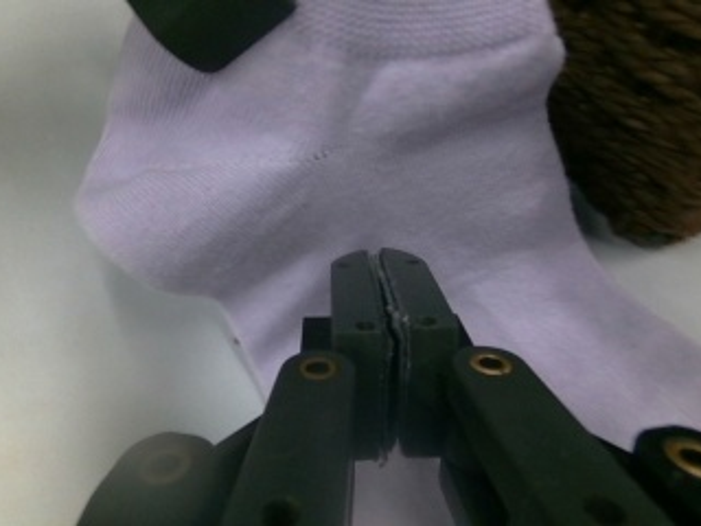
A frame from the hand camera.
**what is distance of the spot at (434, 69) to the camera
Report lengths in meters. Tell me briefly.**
Seen from the camera, the spot at (434, 69) lies at a depth of 0.083 m.

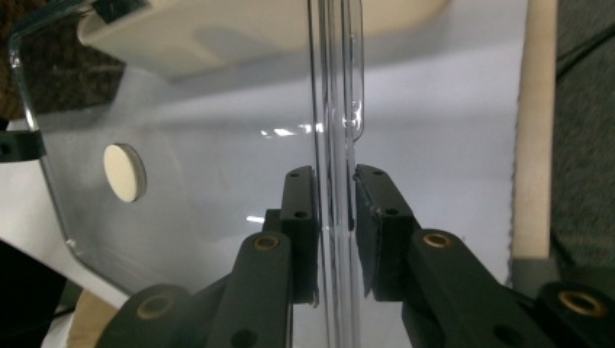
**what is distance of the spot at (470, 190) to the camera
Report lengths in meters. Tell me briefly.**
Seen from the camera, the spot at (470, 190) lies at a depth of 0.144 m.

